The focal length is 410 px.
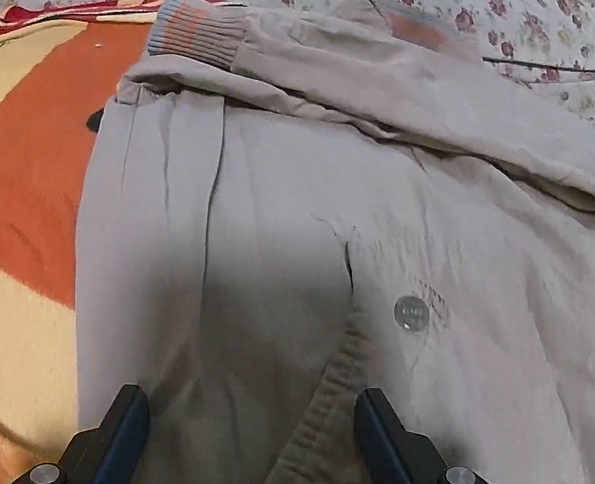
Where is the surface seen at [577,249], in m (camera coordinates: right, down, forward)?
(0.132, -0.002, 0.162)

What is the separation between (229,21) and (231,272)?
0.482 feet

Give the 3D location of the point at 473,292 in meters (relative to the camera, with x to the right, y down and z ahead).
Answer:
(0.073, 0.019, 0.160)

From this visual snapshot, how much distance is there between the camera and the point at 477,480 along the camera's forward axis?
0.233 ft

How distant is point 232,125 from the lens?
19.9cm

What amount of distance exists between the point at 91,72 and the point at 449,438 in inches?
11.69

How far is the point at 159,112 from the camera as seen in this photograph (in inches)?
7.55

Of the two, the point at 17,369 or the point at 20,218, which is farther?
the point at 20,218

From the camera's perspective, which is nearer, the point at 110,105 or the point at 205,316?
the point at 205,316

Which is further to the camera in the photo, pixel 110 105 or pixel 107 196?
pixel 110 105

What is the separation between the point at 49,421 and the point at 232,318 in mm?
70

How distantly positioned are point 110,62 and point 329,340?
261 millimetres

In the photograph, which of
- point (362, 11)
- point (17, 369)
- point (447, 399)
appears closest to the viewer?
point (17, 369)

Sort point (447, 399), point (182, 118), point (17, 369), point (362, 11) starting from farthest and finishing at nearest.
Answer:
point (362, 11) > point (182, 118) > point (447, 399) > point (17, 369)

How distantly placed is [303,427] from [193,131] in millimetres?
139

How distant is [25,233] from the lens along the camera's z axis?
145mm

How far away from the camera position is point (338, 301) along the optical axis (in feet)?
0.47

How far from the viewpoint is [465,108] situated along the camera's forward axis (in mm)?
229

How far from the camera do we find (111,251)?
0.14 m

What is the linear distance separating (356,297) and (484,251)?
2.57 inches

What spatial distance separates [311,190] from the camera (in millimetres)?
179

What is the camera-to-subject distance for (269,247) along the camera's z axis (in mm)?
152

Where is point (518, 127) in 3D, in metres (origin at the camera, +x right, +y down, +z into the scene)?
(0.143, -0.077, 0.233)
